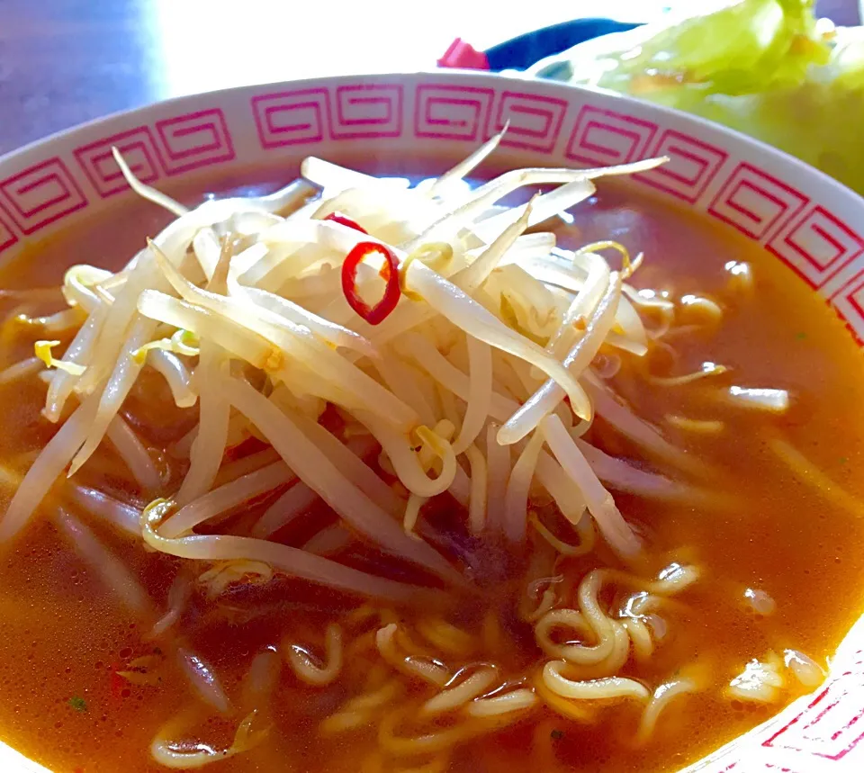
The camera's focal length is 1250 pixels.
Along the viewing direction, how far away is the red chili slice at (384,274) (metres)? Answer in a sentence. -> The distance between the lens and the red chili slice at (384,274) is 0.209 m.
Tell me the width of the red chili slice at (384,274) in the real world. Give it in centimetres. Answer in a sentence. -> The red chili slice at (384,274) is roughly 0.9 cm across.
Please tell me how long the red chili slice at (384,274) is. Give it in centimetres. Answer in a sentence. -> The length of the red chili slice at (384,274) is about 1.4 cm.
